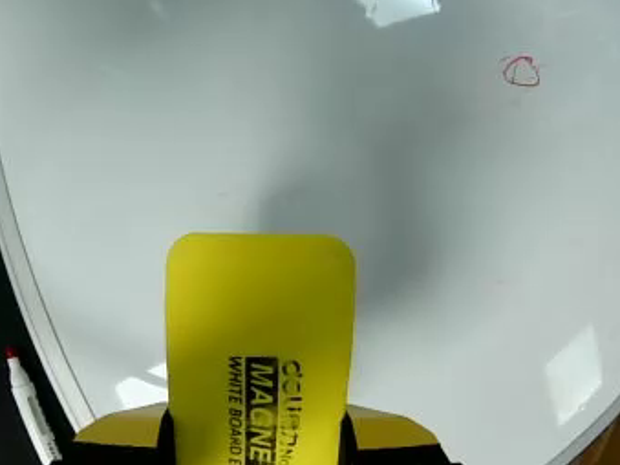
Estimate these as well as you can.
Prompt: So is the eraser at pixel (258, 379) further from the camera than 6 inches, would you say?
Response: Nope

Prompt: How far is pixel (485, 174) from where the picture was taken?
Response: Looks like 8.4 inches.

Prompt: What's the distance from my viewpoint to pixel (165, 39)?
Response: Maybe 7.9 inches.

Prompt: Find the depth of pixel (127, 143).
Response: Its depth is about 7.6 inches.

